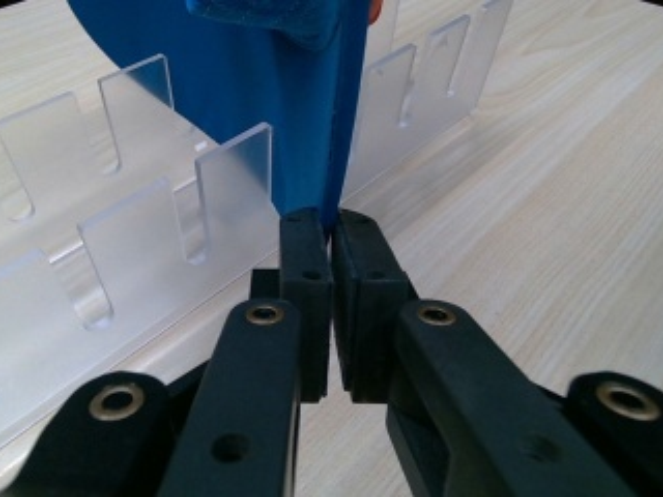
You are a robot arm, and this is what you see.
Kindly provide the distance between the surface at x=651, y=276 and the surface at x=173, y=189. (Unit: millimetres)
The distance is about 198 mm.
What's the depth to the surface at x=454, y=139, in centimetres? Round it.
Roughly 25 cm.
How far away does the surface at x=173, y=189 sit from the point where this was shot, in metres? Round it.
Somewhere near 0.13 m.
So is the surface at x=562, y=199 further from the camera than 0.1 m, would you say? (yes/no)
yes
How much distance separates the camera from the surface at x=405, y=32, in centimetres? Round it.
About 33 cm.
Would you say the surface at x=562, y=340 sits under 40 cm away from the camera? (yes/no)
yes
